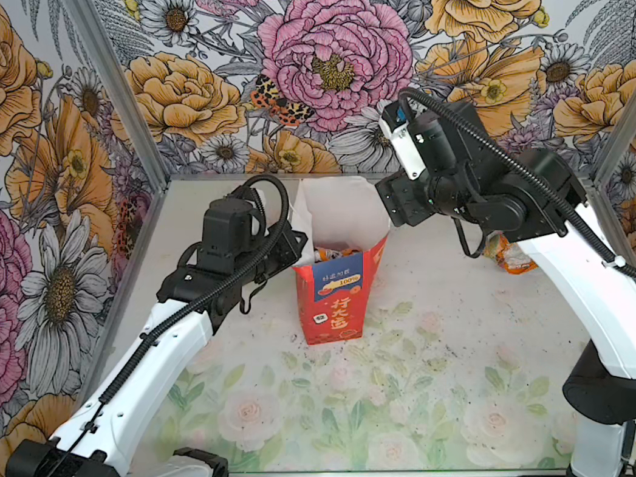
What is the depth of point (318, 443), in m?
0.816
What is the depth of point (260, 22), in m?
0.953
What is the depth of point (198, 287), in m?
0.556
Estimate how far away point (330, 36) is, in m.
0.974
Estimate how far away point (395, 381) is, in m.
0.891
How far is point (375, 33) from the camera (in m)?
0.976
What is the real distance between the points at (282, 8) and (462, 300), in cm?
71.7
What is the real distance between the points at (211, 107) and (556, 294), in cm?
90.3
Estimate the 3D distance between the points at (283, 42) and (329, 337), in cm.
62.4
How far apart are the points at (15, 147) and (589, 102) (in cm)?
117.6
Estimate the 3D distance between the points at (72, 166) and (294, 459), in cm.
69.2
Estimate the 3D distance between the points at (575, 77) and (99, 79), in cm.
105.5
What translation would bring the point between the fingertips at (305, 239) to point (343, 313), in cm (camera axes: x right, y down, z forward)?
6.4, 14.1, 5.4
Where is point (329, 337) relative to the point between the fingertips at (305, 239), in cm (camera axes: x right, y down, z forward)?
3.5, 19.6, 9.8
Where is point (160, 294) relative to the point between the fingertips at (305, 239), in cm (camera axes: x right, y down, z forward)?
-13.9, 5.4, -25.6
